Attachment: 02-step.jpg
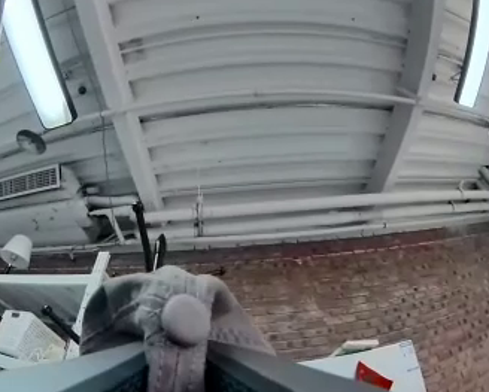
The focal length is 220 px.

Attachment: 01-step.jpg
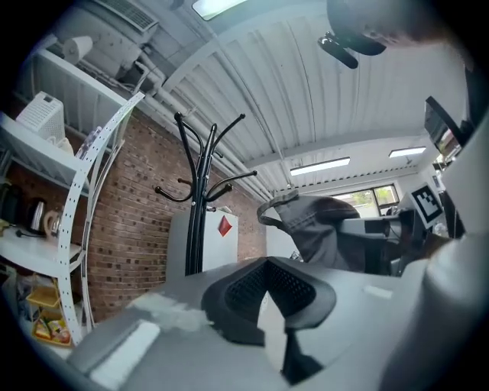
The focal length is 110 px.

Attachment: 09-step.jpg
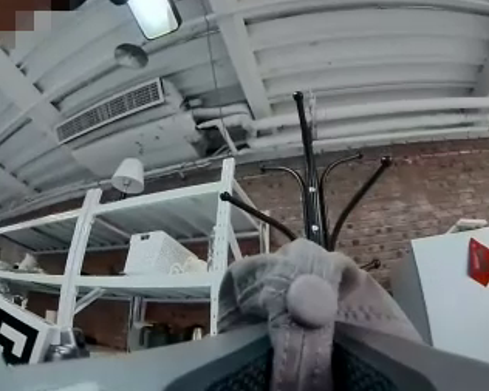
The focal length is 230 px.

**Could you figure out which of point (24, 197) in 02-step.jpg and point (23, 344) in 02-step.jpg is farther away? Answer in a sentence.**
Point (24, 197) in 02-step.jpg is deeper.

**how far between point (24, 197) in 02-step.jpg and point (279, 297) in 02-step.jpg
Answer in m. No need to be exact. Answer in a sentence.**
I get 2.1 meters.

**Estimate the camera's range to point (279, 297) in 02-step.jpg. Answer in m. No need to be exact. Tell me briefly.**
About 1.5 meters from the camera.

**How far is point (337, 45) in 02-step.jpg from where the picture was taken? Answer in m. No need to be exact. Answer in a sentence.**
It's 1.3 meters away.

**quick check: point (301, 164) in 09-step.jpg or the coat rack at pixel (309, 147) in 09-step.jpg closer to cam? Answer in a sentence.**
The coat rack at pixel (309, 147) in 09-step.jpg is closest.

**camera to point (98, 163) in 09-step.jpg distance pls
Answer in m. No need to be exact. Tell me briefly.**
2.2 meters from the camera.

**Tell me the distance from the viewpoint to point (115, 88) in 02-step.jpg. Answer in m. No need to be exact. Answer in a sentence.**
I'd say 1.1 meters.

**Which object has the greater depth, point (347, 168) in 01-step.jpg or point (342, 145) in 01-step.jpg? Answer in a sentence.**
I'd go with point (347, 168) in 01-step.jpg.

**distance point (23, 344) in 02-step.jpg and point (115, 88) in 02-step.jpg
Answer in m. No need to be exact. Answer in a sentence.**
That's roughly 1.4 meters.

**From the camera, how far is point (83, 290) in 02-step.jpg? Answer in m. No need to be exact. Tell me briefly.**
0.8 meters.

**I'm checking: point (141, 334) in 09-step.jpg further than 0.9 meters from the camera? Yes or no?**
Yes

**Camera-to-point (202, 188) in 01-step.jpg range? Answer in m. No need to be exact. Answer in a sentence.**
It's about 0.3 meters away.

